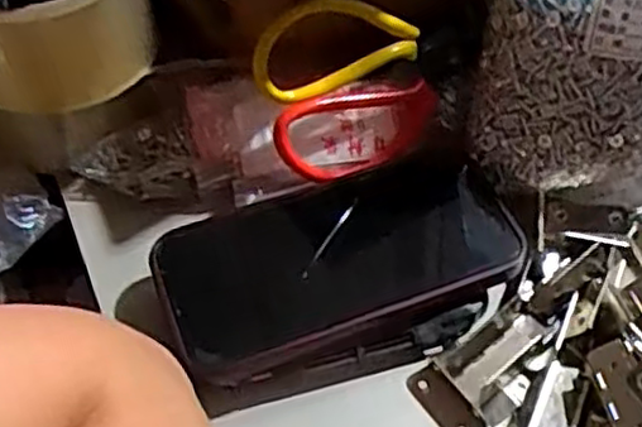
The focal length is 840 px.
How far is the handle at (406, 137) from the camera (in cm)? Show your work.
Opposite edges: (275, 150), (436, 105)
Actual size ≈ 8.5 cm
Apparent size = sqrt((436 - 275)^2 + (150 - 105)^2) = 167 px
Distance = focal length * actual size / apparent size = 840 * 8.5 / 167 = 42.8 cm
